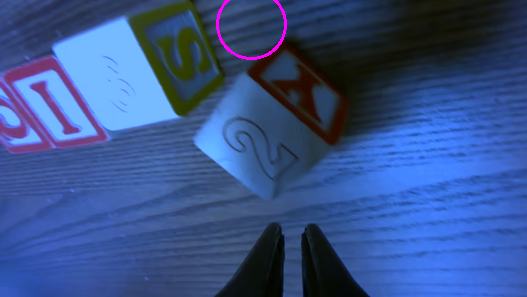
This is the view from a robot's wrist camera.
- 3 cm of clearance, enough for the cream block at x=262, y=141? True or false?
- false
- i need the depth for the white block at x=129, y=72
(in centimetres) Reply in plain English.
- The camera is 8.0 cm from the white block at x=129, y=72.
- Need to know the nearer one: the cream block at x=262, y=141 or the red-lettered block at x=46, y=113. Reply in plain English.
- Closer: the cream block
